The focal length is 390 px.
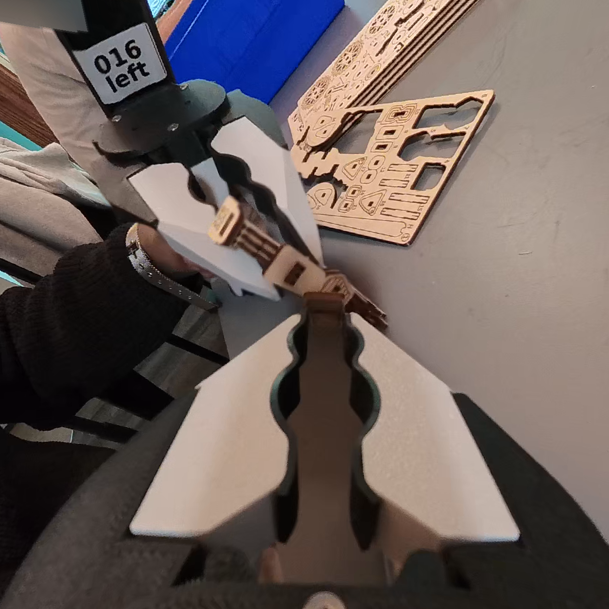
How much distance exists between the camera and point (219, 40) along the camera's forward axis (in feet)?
1.433

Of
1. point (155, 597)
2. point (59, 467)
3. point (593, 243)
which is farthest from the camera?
point (59, 467)

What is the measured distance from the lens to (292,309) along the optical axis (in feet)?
0.835

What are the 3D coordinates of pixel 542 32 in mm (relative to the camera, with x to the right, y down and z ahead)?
(124, -137, 212)

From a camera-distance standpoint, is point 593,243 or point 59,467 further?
point 59,467

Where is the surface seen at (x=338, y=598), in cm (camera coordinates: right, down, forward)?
(0.5, 4.0, 4.7)

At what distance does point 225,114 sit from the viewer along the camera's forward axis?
22.0 centimetres

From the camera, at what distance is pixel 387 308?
0.194 meters

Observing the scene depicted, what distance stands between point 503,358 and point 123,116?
22.9 cm

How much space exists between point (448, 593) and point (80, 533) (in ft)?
0.189

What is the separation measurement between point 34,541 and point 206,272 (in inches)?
8.31

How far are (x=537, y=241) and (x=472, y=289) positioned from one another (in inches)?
1.18

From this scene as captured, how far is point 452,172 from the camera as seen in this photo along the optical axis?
8.09 inches

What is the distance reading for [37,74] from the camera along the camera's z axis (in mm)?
979

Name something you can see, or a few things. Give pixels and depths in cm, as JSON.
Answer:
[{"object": "light cross plate", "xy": [290, 268], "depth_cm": 14.6}, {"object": "blue bin", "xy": [265, 2], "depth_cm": 43.1}, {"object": "punched-out wooden parts sheet", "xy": [403, 167], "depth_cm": 23.2}, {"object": "ribbed assembly", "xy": [258, 243], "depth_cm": 14.5}]

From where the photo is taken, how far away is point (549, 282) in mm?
141

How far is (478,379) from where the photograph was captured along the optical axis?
142mm
